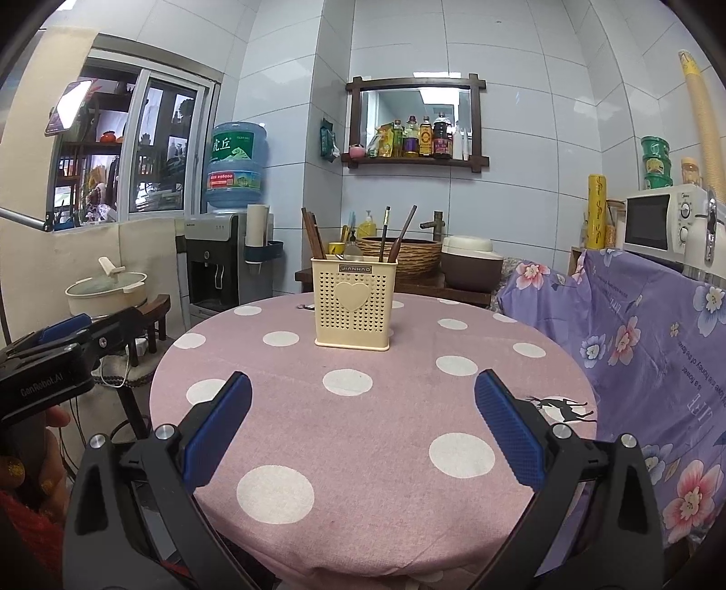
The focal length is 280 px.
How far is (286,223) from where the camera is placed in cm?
121.3

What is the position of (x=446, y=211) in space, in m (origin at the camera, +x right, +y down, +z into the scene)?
(0.433, -0.425, 1.356)

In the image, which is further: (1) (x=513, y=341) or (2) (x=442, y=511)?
(1) (x=513, y=341)

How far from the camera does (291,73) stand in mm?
1026

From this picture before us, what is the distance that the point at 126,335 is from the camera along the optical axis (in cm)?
11.5

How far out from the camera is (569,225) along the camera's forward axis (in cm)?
114.1

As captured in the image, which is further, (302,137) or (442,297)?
(302,137)

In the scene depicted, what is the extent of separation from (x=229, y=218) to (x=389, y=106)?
107.0 centimetres

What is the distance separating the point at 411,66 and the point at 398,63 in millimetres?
84

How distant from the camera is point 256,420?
28.5cm

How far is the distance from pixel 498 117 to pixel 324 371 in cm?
148.7

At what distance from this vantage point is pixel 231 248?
39.39 inches

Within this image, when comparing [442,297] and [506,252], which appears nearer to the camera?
[442,297]

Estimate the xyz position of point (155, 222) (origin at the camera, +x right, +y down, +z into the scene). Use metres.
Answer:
(-0.897, -0.307, 0.931)

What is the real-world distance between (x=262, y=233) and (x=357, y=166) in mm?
731

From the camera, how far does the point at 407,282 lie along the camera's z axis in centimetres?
105.5

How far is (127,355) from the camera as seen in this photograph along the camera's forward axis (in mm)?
515
